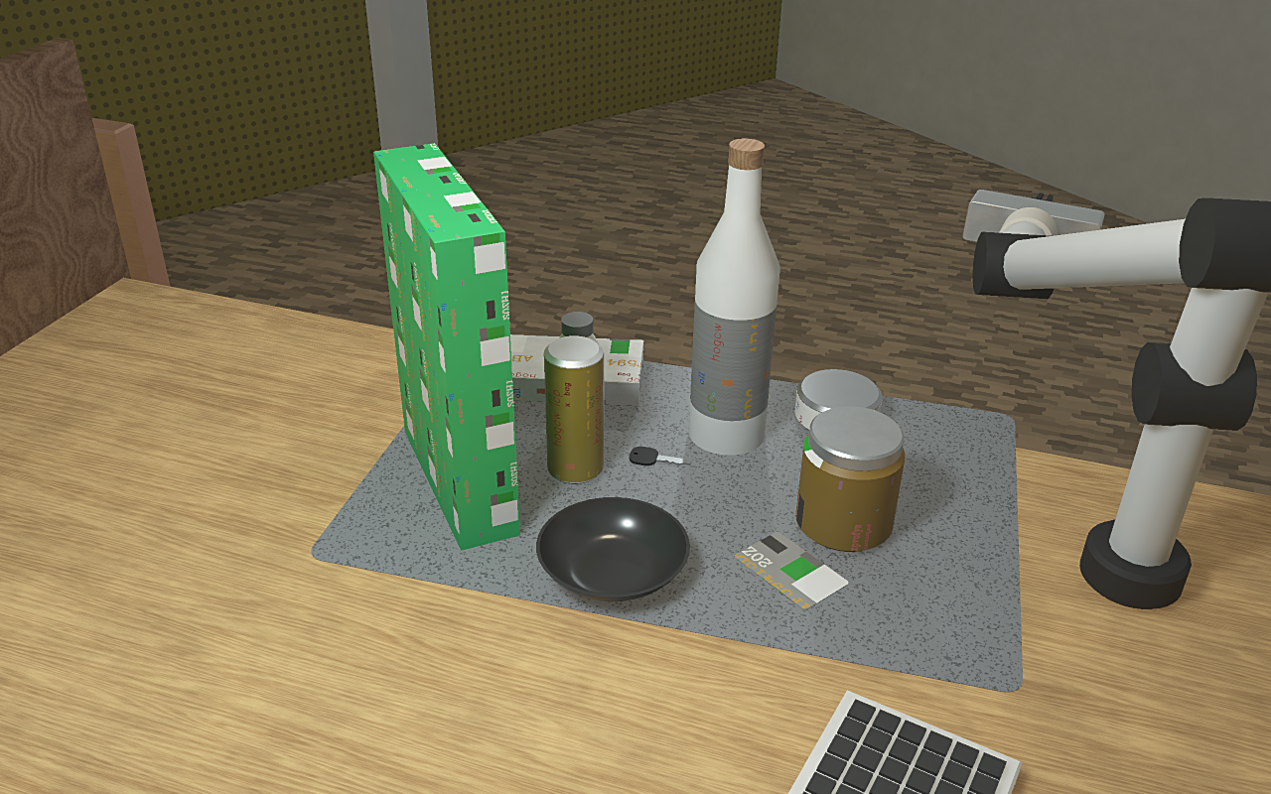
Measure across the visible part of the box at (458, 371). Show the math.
True size ≈ 34.6 cm
Opposite edges: (433, 144), (478, 544)
Size in the image = √((478 - 433)² + (544 - 144)²) = 403 px
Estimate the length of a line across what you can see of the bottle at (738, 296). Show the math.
True size ≈ 7.5 cm
Opposite edges: (695, 293), (777, 300)
Size in the image = √((777 - 695)² + (300 - 293)²) = 82 px
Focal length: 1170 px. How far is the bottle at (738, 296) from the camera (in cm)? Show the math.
Depth = focal length · true size / size in the image = 1170 · 7.5 / 82 = 107.0 cm
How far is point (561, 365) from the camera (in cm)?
101.8
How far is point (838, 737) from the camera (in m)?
0.82
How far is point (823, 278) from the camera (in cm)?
351.5
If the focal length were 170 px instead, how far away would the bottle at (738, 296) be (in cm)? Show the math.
Depth = focal length · true size / size in the image = 170 · 7.5 / 82 = 15.5 cm
